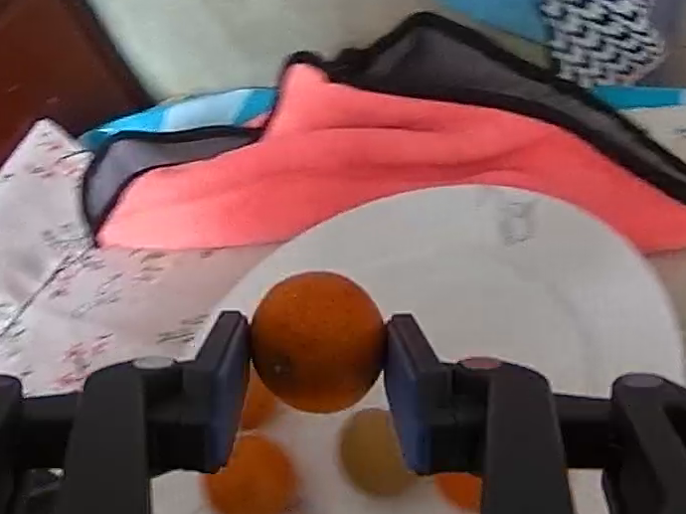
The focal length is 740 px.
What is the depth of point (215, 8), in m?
0.475
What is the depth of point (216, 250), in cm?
38.9
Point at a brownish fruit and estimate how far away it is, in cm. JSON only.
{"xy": [369, 445], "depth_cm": 24.2}
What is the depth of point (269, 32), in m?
0.466
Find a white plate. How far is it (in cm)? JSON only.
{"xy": [512, 275], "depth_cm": 28.6}
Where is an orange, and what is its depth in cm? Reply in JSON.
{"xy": [313, 329], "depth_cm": 13.4}
